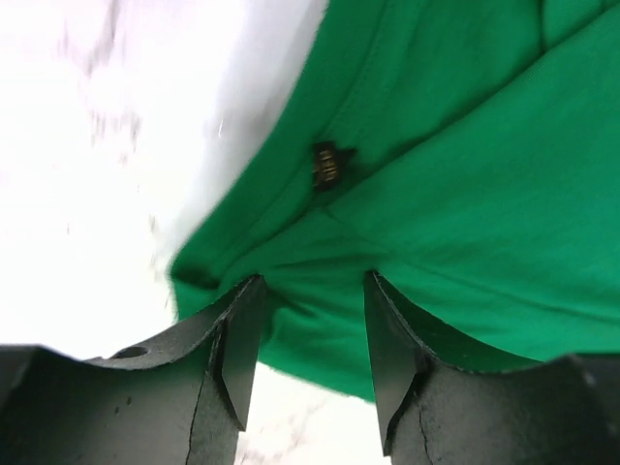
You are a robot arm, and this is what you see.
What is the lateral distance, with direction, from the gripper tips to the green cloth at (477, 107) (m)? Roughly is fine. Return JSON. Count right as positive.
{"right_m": 0.06}

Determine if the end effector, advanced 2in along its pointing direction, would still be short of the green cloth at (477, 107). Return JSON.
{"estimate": false}

